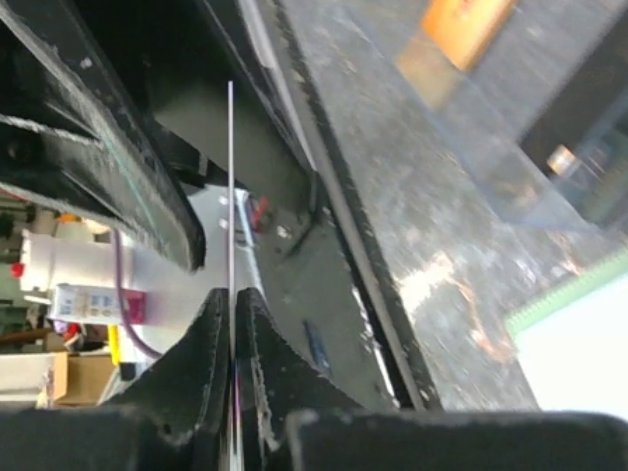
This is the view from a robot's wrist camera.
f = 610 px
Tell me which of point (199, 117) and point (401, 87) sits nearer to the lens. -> point (199, 117)
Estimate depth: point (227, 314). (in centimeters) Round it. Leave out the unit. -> 12
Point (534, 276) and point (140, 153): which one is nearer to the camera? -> point (140, 153)
